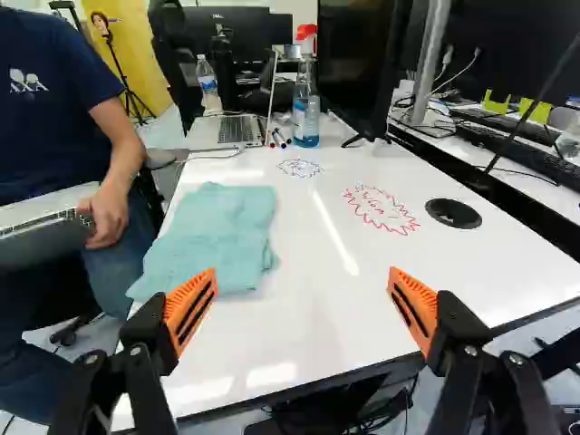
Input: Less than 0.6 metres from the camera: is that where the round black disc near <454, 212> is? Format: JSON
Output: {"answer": true}
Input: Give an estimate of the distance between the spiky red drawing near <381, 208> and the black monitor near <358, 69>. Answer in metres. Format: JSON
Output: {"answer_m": 0.392}
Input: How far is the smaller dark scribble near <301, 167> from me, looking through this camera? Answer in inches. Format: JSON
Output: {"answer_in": 20.8}
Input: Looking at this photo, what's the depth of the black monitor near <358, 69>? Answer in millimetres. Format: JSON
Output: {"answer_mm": 541}
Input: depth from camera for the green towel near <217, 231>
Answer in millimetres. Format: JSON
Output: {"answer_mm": 322}
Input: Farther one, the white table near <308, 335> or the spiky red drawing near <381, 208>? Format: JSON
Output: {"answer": "spiky red drawing"}
